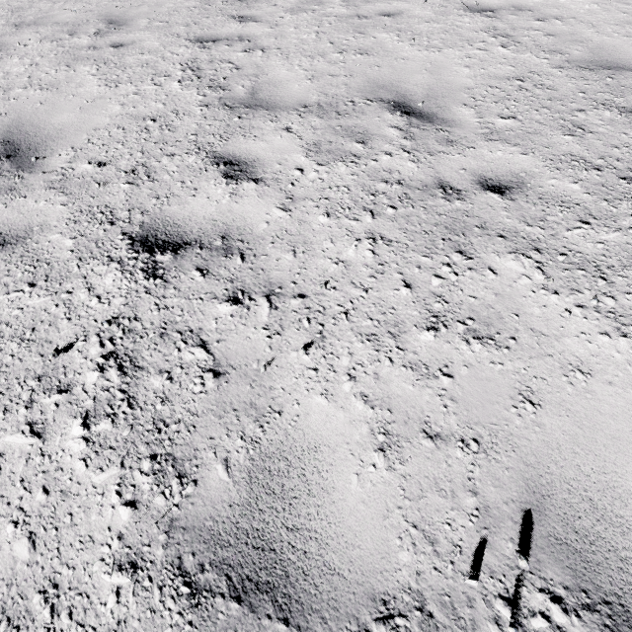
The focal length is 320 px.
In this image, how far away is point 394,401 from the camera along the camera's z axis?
69.6 inches

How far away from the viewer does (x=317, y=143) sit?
3096mm

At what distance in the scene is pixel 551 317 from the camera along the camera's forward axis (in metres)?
1.98

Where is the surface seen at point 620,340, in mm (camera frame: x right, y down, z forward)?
(1817, 144, 1885)

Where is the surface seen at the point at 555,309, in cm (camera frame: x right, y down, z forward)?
(152, -4, 201)

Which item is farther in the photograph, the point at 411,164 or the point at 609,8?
the point at 609,8

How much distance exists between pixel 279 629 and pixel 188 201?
285 centimetres

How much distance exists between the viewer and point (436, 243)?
2.34m

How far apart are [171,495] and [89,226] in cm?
225

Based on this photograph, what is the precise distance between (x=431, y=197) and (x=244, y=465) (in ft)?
7.88

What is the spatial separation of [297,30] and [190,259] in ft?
14.9

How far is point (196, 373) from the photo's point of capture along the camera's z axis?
6.23 ft

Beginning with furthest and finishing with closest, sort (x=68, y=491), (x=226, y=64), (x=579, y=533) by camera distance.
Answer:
(x=226, y=64) > (x=68, y=491) > (x=579, y=533)

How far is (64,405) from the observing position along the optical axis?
183cm

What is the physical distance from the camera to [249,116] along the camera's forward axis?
11.3ft

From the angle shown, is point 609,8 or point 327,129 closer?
point 327,129

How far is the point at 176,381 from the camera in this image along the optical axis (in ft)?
6.16

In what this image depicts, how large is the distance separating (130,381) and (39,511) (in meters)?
0.71

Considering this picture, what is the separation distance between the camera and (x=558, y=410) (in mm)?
1704

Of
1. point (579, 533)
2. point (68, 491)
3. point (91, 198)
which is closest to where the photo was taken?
point (579, 533)

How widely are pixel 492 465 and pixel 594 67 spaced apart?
4766 millimetres

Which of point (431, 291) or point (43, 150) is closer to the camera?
point (431, 291)

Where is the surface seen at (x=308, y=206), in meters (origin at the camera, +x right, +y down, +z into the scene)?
(-0.06, -0.90, 2.62)
